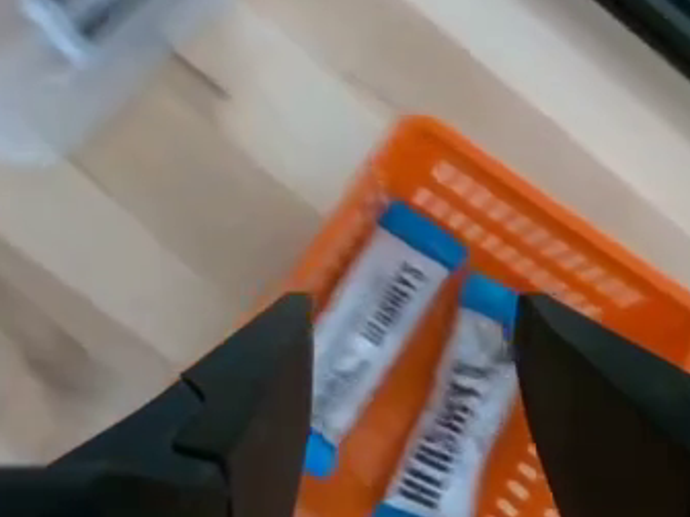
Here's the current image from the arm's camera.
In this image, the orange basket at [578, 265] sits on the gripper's right.
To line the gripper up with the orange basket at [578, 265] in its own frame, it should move 5.5 centimetres to the right and 3.3 centimetres down.
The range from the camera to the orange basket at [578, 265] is 21.2 centimetres.
